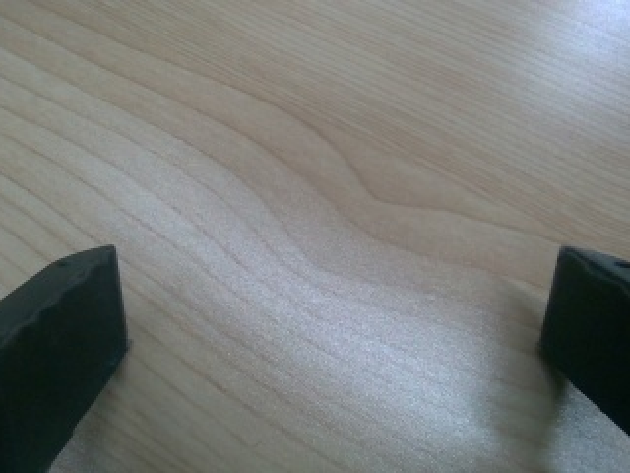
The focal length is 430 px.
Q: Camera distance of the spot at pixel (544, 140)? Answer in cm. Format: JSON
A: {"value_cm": 12.5}
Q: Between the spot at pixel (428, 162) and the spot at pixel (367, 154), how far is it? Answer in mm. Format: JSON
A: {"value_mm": 17}
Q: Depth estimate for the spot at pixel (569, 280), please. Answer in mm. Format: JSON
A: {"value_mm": 80}
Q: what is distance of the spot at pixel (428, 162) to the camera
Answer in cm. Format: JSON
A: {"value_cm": 12.0}
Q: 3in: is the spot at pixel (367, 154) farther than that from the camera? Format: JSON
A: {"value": true}
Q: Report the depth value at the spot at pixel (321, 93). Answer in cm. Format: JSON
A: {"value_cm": 13.0}
